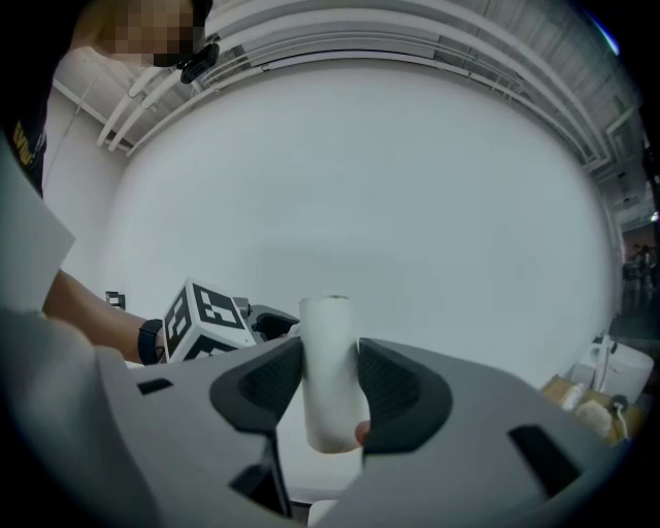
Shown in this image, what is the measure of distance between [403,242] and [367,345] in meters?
0.35

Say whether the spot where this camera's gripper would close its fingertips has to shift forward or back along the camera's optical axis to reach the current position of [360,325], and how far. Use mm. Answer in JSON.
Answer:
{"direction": "forward", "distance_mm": 256}

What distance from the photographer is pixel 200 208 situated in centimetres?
46.1

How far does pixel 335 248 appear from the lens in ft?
1.29

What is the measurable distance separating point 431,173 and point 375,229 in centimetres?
27.6

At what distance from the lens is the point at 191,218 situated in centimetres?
46.1

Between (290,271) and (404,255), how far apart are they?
299 mm

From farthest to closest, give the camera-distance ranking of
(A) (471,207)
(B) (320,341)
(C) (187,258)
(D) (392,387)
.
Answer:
(C) (187,258)
(A) (471,207)
(B) (320,341)
(D) (392,387)

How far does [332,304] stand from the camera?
0.10 metres

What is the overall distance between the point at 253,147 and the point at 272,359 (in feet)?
2.23

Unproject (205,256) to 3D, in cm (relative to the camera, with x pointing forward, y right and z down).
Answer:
(43.0, -41.0, -1.5)

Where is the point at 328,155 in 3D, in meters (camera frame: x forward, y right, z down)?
(0.437, -0.006, -0.335)

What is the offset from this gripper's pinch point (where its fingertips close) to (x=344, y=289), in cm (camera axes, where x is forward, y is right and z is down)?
(27.1, 4.3, 1.7)

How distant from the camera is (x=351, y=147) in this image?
0.43 m

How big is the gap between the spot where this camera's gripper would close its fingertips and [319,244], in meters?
0.31

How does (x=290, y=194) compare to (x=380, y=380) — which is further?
(x=290, y=194)

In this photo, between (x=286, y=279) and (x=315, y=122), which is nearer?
(x=286, y=279)

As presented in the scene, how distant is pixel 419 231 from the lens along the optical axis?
0.38m

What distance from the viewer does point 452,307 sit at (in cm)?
34.3

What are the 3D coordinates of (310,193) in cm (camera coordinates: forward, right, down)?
(42.2, -5.5, -19.4)

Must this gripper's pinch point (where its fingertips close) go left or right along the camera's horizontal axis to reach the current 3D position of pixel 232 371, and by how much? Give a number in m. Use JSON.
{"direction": "left", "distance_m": 0.036}

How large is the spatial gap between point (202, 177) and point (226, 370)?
755 mm

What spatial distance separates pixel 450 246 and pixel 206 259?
0.74 m

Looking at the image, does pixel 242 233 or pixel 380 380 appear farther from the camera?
pixel 242 233

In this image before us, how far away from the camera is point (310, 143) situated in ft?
1.48

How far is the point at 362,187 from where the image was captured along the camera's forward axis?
16.14 inches

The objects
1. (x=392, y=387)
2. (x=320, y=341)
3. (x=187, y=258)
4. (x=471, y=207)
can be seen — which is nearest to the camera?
(x=392, y=387)
